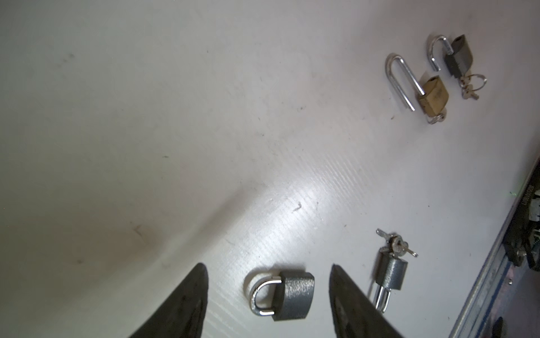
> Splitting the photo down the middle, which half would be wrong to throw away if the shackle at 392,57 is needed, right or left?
right
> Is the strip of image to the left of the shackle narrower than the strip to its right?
no
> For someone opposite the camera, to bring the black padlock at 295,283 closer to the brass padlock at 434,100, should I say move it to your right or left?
left
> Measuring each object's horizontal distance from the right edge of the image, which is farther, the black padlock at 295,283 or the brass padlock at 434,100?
the black padlock
